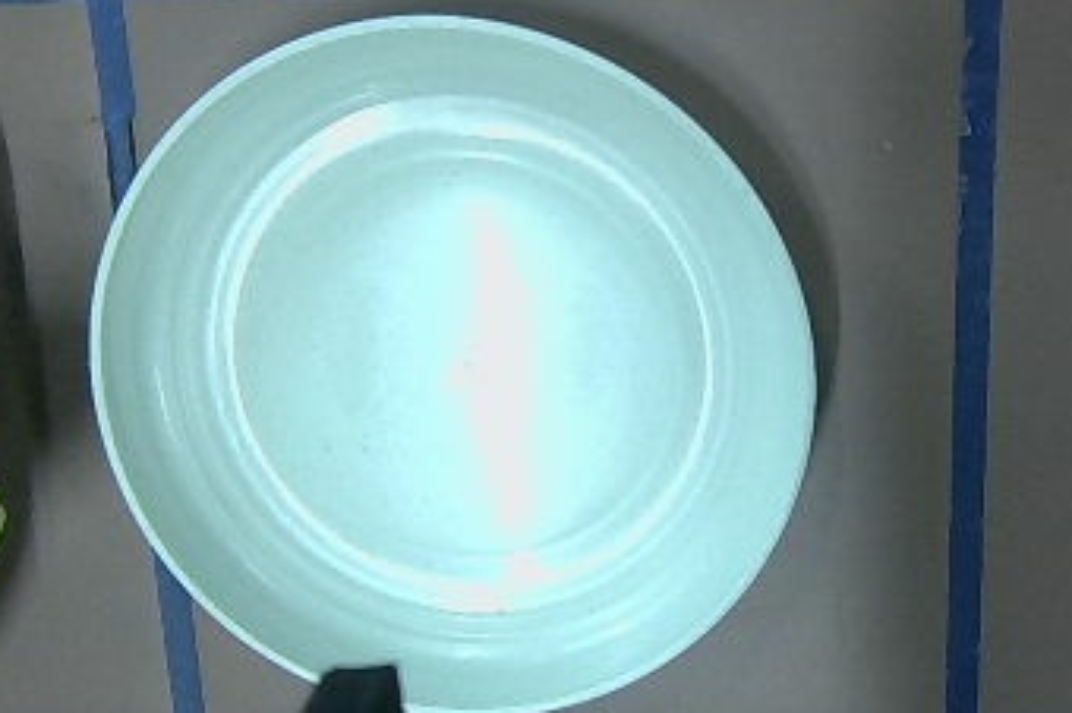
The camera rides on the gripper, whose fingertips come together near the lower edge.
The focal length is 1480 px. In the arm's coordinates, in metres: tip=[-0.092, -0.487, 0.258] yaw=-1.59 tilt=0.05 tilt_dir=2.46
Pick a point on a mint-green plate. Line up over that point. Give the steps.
Mint-green plate: pixel (452, 348)
Spot straight below the gripper: (829, 247)
Offset right in the image ~ -0.108 m
Offset up in the image ~ -0.027 m
Image right, in the arm's axes = (cos(yaw), sin(yaw)) = (cos(-1.59), sin(-1.59)) = (-0.019, -1.000)
Image up, in the arm's axes = (-sin(yaw), cos(yaw)) = (1.000, -0.019)
Move = offset right * image right + offset up * image up = -0.108 * (-0.019, -1.000) + (-0.027) * (1.000, -0.019) = (-0.025, 0.109) m
New position = tip + move = (-0.092, -0.487) + (-0.025, 0.109) = (-0.117, -0.378) m
Distance to move = sqrt((-0.025)**2 + 0.109**2) = 0.112 m
Lined up before the move (within 0.02 m)? 0.112 >= 0.02, so no
